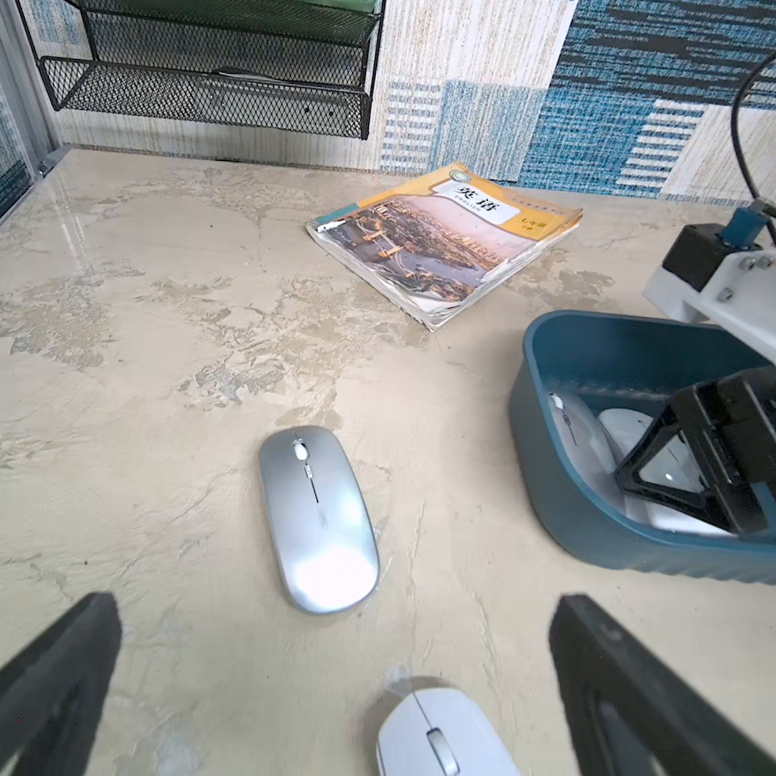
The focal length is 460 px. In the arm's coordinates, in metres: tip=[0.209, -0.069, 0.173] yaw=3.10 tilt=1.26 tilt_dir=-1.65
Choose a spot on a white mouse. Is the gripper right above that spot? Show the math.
White mouse: at (444, 738)
Going straight down, the gripper lands at: (306, 740)
Gap right in the image: about 0.058 m
Gap up in the image: about -0.002 m
Image right, in the arm's axes = (cos(yaw), sin(yaw)) = (cos(3.10), sin(3.10)) = (-0.999, 0.042)
Image up, in the arm's axes = (-sin(yaw), cos(yaw)) = (-0.042, -0.999)
Move = gap right * image right + gap up * image up = 0.058 * (-0.999, 0.042) + (-0.002) * (-0.042, -0.999) = (-0.058, 0.004) m
Target = tip + move = (0.209, -0.069) + (-0.058, 0.004) = (0.151, -0.065) m
Length of the move = sqrt((-0.058)^2 + 0.004^2) = 0.058 m
Lined up (within 0.02 m)? 0.058 >= 0.02, so no
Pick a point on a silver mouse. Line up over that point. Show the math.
Silver mouse: at (316, 519)
Going straight down, the gripper lands at: (306, 740)
Gap right in the image: about 0.000 m
Gap up in the image: about 0.088 m
Image right, in the arm's axes = (cos(yaw), sin(yaw)) = (cos(3.10), sin(3.10)) = (-0.999, 0.042)
Image up, in the arm's axes = (-sin(yaw), cos(yaw)) = (-0.042, -0.999)
Move = gap right * image right + gap up * image up = 0.000 * (-0.999, 0.042) + 0.088 * (-0.042, -0.999) = (-0.004, -0.088) m
Target = tip + move = (0.209, -0.069) + (-0.004, -0.088) = (0.205, -0.157) m
Length of the move = sqrt((-0.004)^2 + (-0.088)^2) = 0.088 m
Lined up before the move (within 0.02 m)? 0.088 >= 0.02, so no
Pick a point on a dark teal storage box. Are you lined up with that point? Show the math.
Dark teal storage box: at (628, 547)
Going straight down, the gripper lands at: (306, 740)
Gap right in the image: about 0.160 m
Gap up in the image: about 0.069 m
Image right, in the arm's axes = (cos(yaw), sin(yaw)) = (cos(3.10), sin(3.10)) = (-0.999, 0.042)
Image up, in the arm's axes = (-sin(yaw), cos(yaw)) = (-0.042, -0.999)
Move = gap right * image right + gap up * image up = 0.160 * (-0.999, 0.042) + 0.069 * (-0.042, -0.999) = (-0.163, -0.062) m
Target = tip + move = (0.209, -0.069) + (-0.163, -0.062) = (0.046, -0.131) m
Length of the move = sqrt((-0.163)^2 + (-0.062)^2) = 0.174 m
Lined up (within 0.02 m)? 0.174 >= 0.02, so no
